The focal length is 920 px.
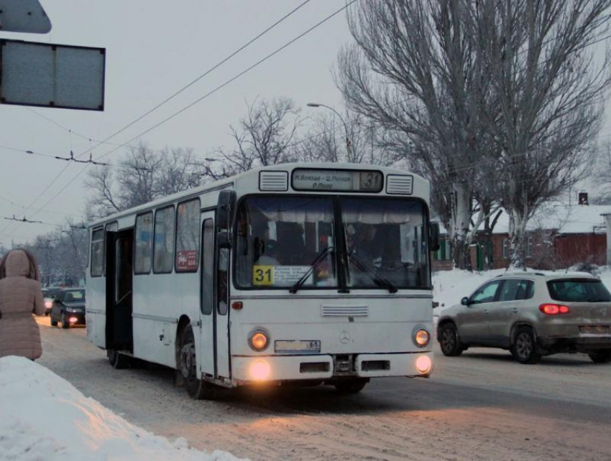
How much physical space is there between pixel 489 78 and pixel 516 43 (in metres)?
2.03

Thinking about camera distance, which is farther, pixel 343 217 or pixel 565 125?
pixel 565 125

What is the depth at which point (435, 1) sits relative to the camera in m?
47.0

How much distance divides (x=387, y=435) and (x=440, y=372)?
257 inches

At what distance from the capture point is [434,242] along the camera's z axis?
37.1 ft

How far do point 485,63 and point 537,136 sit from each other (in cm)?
428

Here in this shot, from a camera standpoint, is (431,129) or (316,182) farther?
(431,129)

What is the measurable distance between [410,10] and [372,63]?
3.39 m

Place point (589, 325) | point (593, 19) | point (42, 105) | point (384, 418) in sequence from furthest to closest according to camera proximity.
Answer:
point (593, 19) > point (589, 325) > point (384, 418) > point (42, 105)

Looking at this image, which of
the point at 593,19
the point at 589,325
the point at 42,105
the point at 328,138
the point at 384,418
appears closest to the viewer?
the point at 42,105

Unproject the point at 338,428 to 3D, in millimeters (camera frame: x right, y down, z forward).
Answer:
(344, 2038, 9516)

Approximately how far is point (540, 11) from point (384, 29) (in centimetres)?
817

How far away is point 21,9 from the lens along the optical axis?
6.89m

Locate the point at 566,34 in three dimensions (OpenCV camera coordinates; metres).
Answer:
(12.08, -9.08, 42.88)

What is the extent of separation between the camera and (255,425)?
9891 mm

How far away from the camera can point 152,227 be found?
14742 millimetres

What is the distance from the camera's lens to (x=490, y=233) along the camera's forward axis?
2315 inches

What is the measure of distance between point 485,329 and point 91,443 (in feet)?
42.3

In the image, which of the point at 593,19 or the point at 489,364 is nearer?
the point at 489,364

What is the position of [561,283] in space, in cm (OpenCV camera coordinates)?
(458, 96, 1656)

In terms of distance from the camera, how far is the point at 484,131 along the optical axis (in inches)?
1777

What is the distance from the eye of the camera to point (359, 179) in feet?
36.6

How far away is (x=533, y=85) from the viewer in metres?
43.1
